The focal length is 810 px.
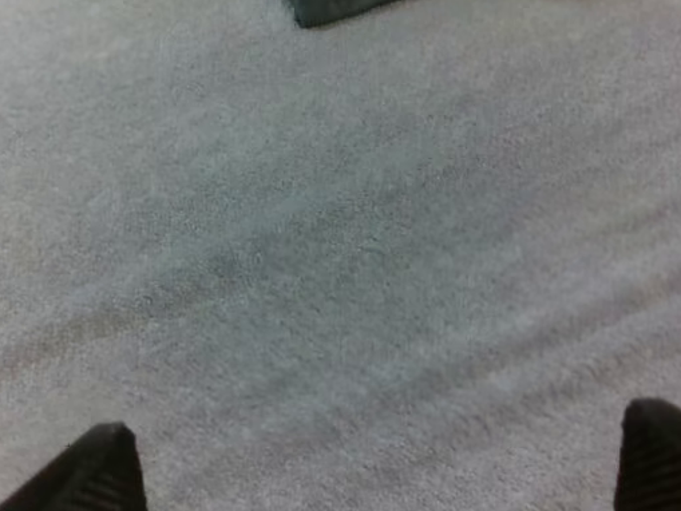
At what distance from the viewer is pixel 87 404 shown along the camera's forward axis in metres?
0.364

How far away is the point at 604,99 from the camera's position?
49.6cm

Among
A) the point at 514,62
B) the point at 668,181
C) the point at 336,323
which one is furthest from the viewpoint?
the point at 514,62

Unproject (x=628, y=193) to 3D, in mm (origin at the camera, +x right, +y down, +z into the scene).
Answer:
(155, -34, 442)

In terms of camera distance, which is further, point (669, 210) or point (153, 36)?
point (153, 36)

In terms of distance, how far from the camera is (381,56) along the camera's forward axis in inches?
20.97

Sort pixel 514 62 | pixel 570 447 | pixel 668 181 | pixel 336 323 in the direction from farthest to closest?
pixel 514 62, pixel 668 181, pixel 336 323, pixel 570 447

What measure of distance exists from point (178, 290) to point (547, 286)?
18.2 cm

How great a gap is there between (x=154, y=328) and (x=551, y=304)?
0.627ft

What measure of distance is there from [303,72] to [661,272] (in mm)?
251

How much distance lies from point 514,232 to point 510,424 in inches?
4.52

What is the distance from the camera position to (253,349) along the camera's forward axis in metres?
0.380

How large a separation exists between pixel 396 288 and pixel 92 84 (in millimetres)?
252

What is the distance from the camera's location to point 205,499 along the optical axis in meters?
0.332

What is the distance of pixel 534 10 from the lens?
1.847 feet

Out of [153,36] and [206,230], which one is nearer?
[206,230]

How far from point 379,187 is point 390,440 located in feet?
0.513

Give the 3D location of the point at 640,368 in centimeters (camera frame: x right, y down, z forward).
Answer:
(13.5, 5.1, 36.8)

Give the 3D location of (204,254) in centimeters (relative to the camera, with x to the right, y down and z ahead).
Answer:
(-7.0, 0.0, 42.1)

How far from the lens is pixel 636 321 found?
1.262 ft

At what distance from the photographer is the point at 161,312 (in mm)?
397

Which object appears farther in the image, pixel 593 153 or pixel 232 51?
pixel 232 51

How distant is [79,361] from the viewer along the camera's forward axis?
379 mm
